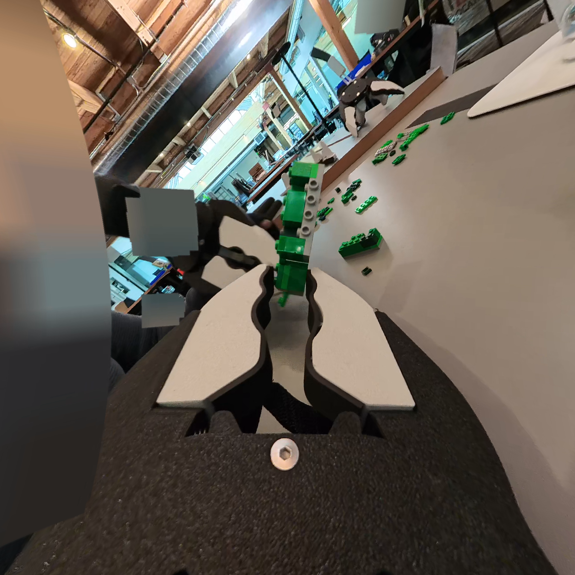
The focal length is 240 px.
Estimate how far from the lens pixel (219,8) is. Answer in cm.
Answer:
I'd say 361.4 cm.
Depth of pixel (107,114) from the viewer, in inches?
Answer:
Somewhere near 157.2 in.
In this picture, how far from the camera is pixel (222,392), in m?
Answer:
Depth: 0.064 m.
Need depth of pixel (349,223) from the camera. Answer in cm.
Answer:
35.6 cm.
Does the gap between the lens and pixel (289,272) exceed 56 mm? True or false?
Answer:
True.
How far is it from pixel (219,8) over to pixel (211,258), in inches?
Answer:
~214.0 in
